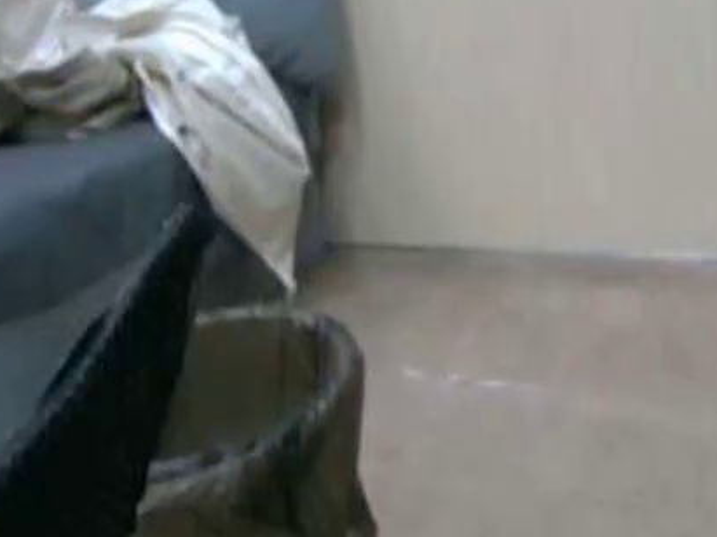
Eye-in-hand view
- So how far away from us is the spot at pixel (450, 274) in this picture? Answer in a sentence.
- Seen from the camera, the spot at pixel (450, 274) lies at a depth of 1.50 m.
- Let me check the distance from the spot at pixel (450, 274) to the spot at pixel (538, 405). Reply in plain English.
- Straight-line distance, the spot at pixel (450, 274) to the spot at pixel (538, 405): 0.44 m.
- From where this photo was taken, how far away is the spot at pixel (161, 509)? Answer in a sentence.
- The distance from the camera to the spot at pixel (161, 509) is 0.55 m.
- Which is farther out, the spot at pixel (538, 405) or the spot at pixel (477, 4)? Answer in a sentence.
- Of the two, the spot at pixel (538, 405) and the spot at pixel (477, 4), the farther is the spot at pixel (477, 4).
- How far is the spot at pixel (662, 164) from me, looking through this camera? Answer in a sentence.
- The distance from the camera to the spot at pixel (662, 164) comes out to 1.37 m.
